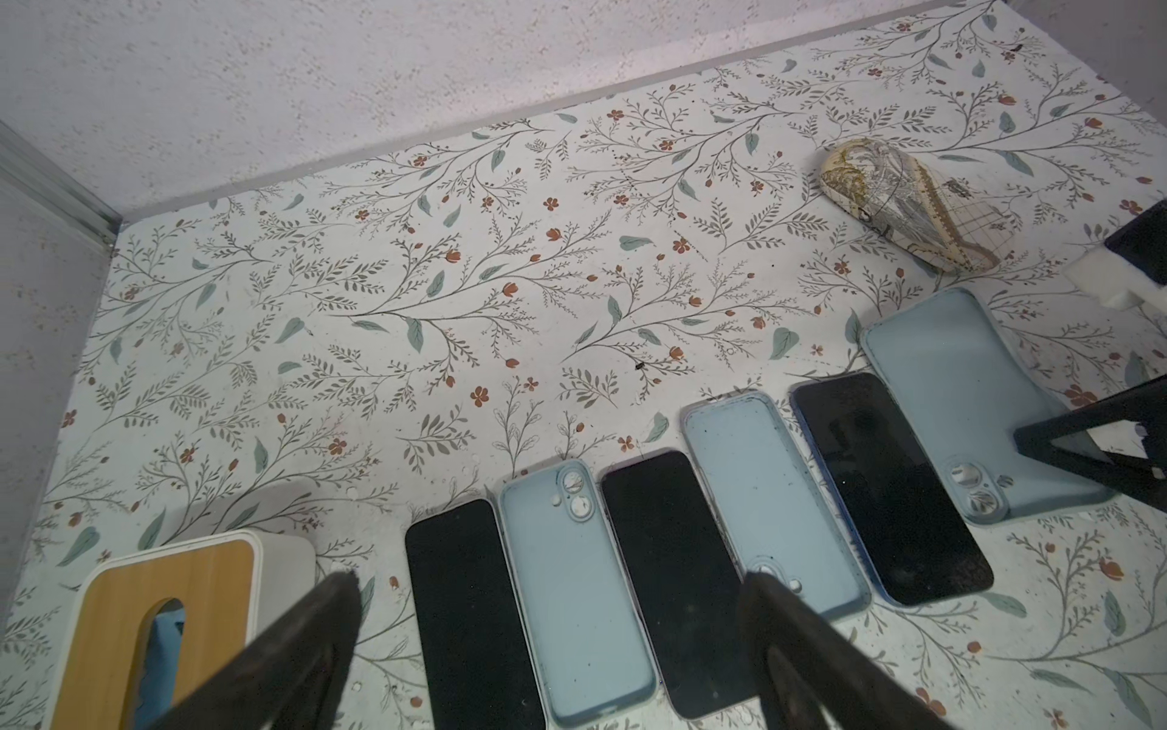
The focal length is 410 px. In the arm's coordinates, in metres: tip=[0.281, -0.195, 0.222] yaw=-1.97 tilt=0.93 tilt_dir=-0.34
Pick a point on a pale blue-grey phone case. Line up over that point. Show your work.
Pale blue-grey phone case: pixel (589, 647)
Spot straight below the gripper: (580, 580)
Error right in the picture: about 0.006 m
Error up in the picture: about -0.037 m
Picture right, in the arm's axes = (cos(yaw), sin(yaw)) = (cos(-1.97), sin(-1.97)) = (-0.389, -0.921)
Picture up, in the arm's axes = (-sin(yaw), cos(yaw)) = (0.921, -0.389)
Move = error right * picture right + error up * picture up = 0.006 * (-0.389, -0.921) + (-0.037) * (0.921, -0.389) = (-0.036, 0.009) m
New position = tip + move = (0.281, -0.195) + (-0.036, 0.009) = (0.245, -0.186) m
Length of the move = sqrt((-0.036)^2 + 0.009^2) = 0.037 m
Lined up already (within 0.02 m)? 0.037 >= 0.02, so no
